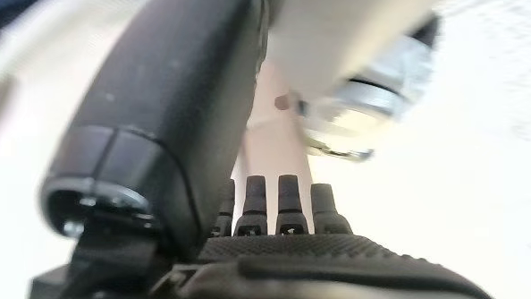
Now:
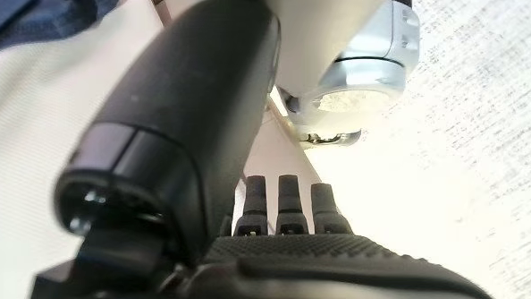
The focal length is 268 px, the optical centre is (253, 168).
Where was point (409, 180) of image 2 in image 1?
[399, 213]
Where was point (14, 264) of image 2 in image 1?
[9, 176]
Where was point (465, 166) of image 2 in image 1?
[457, 216]
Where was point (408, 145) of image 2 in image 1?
[409, 180]
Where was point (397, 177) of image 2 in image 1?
[388, 207]
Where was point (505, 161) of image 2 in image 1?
[499, 223]
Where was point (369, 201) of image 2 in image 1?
[355, 222]
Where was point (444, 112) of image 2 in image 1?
[453, 158]
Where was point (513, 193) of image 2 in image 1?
[497, 256]
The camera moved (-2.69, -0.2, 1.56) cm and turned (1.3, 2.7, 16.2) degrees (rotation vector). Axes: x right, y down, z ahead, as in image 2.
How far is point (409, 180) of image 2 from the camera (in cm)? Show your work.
In image 1: (399, 213)
Lens distortion: small
Without the rotation = (399, 213) rotated by (-1.3, -2.7, -16.2) degrees = (391, 178)
Disparity in x = 391 − 409 = -18 px
Pixels from centre = 391 − 253 = 138 px
Depth = (focal length × move right − pixels from centre × move ahead) / disparity = (268 × (-2.69) − 138 × 1.56) / (-18) = (-720.92 − 215.28) / (-18) = -936.2 / (-18) = 52.0 cm
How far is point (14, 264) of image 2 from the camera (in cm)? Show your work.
In image 1: (9, 176)
Lens distortion: small
Without the rotation = (9, 176) rotated by (-1.3, -2.7, -16.2) degrees = (-2, 255)
Disparity in x = -2 − 14 = -16 px
Pixels from centre = -2 − 253 = -255 px
Depth = (focal length × move right − pixels from centre × move ahead) / disparity = (268 × (-2.69) − (-255) × 1.56) / (-16) = (-720.92 − (-397.8)) / (-16) = -323.12 / (-16) = 20.2 cm
